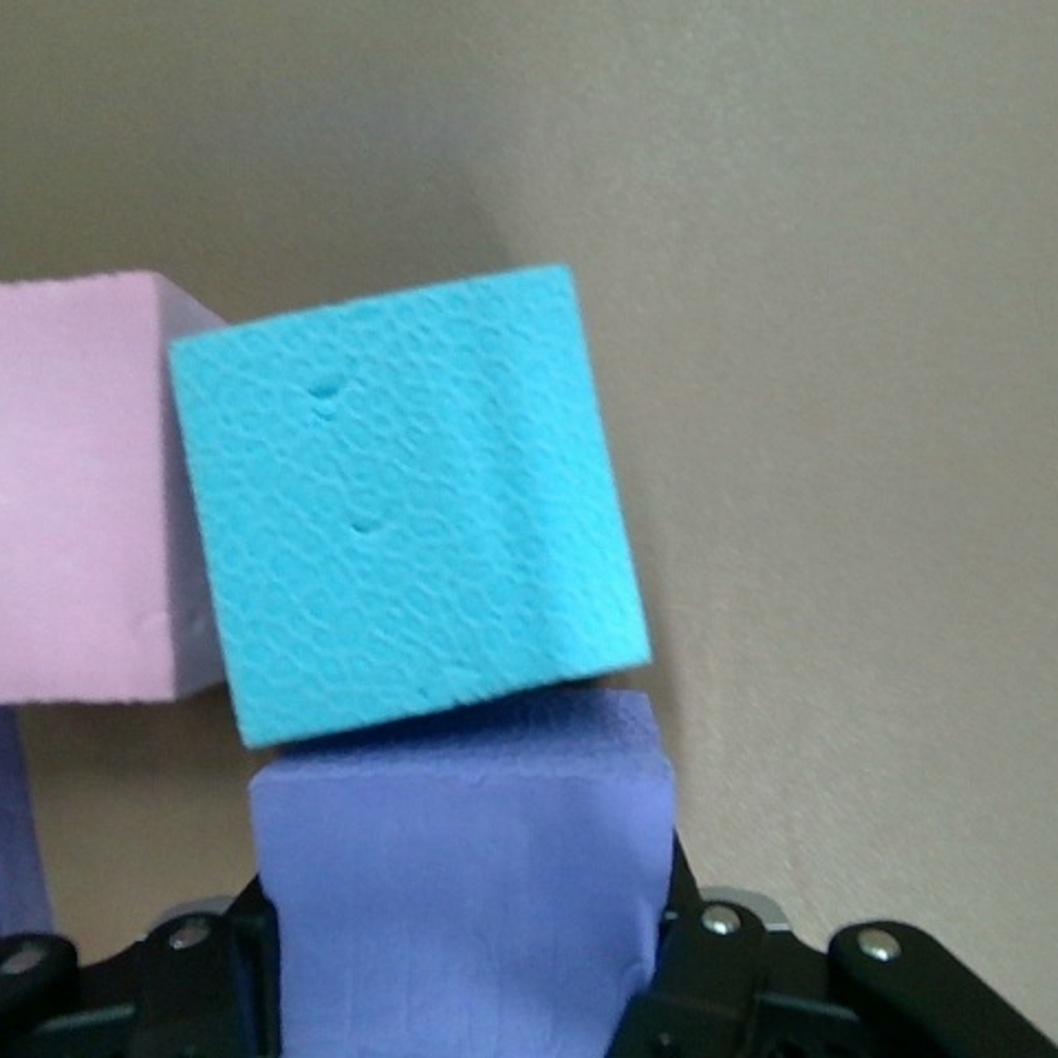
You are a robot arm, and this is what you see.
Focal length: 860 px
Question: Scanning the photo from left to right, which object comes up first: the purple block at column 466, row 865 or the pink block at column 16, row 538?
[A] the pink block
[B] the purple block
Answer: A

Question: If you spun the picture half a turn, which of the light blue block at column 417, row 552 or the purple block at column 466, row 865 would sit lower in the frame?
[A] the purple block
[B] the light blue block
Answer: B

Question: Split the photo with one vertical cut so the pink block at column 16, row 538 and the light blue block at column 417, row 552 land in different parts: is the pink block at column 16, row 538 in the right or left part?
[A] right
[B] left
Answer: B

